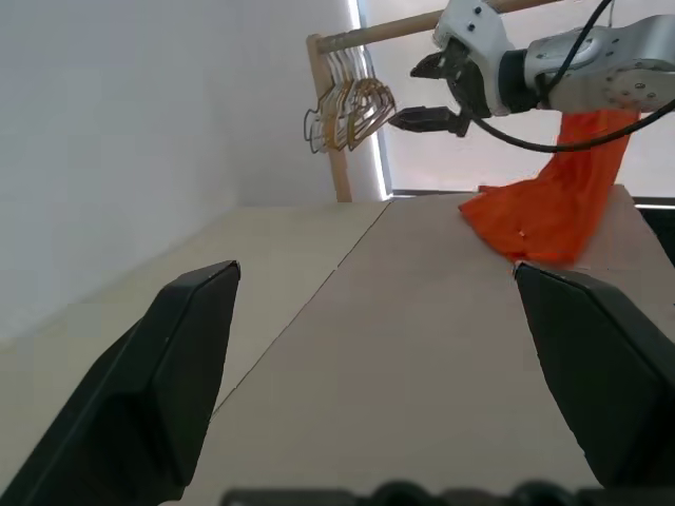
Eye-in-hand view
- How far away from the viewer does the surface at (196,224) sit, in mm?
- 846 mm
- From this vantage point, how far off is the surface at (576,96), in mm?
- 366 mm
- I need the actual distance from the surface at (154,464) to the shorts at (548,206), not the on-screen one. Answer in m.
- 0.615 m
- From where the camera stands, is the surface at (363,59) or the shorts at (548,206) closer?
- the shorts at (548,206)
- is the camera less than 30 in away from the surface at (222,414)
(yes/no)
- yes
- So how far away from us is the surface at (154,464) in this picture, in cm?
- 6.7 cm
